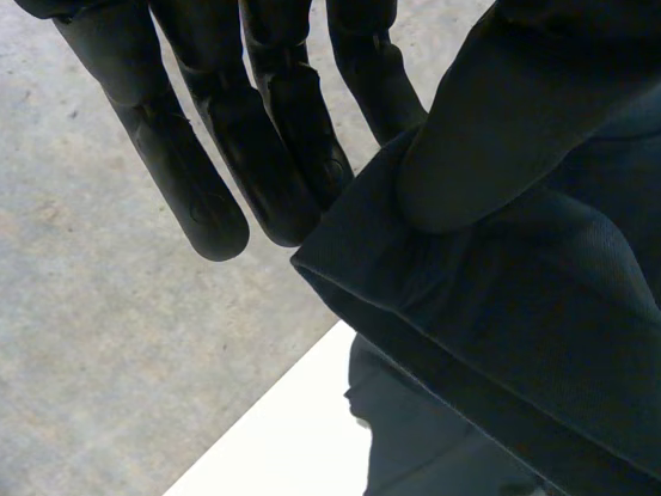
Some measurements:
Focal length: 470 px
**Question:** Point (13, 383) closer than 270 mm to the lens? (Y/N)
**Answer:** N.

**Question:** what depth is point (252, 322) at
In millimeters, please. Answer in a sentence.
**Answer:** Point (252, 322) sits 735 mm from the camera.

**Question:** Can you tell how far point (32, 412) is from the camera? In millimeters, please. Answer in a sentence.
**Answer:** Relative to the camera, point (32, 412) sits at a depth of 651 mm.

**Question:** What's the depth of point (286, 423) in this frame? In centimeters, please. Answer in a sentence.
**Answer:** The estimated depth of point (286, 423) from the camera is 62.2 cm.

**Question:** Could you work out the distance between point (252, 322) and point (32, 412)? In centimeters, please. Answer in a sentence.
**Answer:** Between point (252, 322) and point (32, 412), the distance is 32.2 cm.

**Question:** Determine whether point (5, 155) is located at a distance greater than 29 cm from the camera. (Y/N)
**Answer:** Y.

